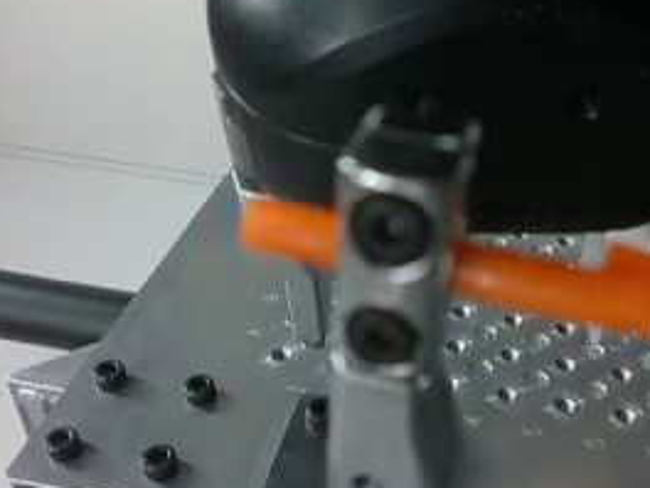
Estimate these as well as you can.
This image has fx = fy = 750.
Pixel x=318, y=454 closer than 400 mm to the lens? Yep.
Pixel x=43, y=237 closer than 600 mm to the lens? Nope.
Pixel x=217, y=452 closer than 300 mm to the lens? Yep.
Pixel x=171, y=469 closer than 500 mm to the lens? Yep.
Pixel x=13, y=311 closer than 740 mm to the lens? Yep.
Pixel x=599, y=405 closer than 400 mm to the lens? Yep.
